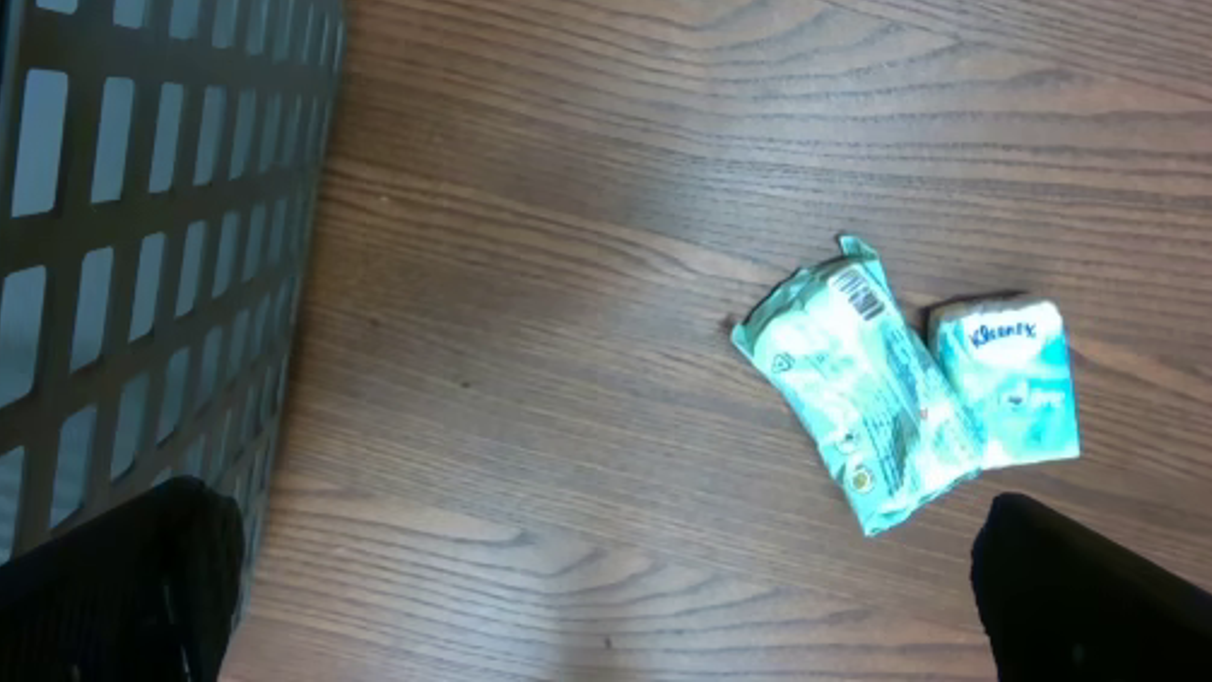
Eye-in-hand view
**Would swinging the camera right bring the teal foil packet @ (825, 336) closer to the middle of the image?**
yes

**Which side of the photo is the grey lattice basket @ (155, 92) on, left or right?**
left

**Assuming x increases rightward, does the teal foil packet @ (825, 336) have a larger x-coordinate than the image's centre pixel?**
yes

